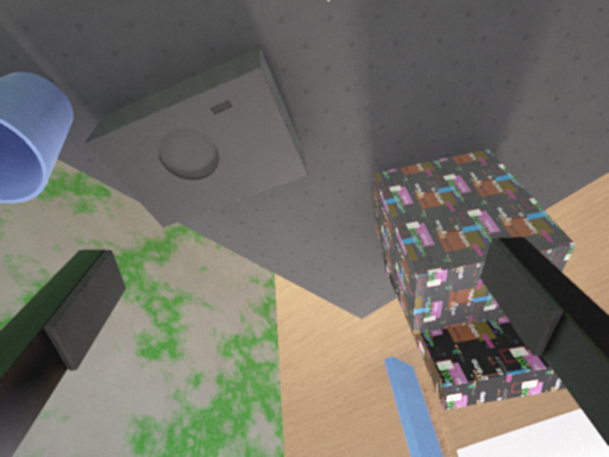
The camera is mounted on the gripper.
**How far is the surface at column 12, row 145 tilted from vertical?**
about 8°

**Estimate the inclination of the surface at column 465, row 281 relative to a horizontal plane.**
about 0°

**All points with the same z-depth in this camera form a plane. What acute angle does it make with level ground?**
about 43°

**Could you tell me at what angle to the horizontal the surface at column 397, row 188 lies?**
about 90°

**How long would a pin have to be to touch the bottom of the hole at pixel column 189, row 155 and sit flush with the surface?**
about 0.5 centimetres

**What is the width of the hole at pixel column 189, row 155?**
about 5.4 centimetres

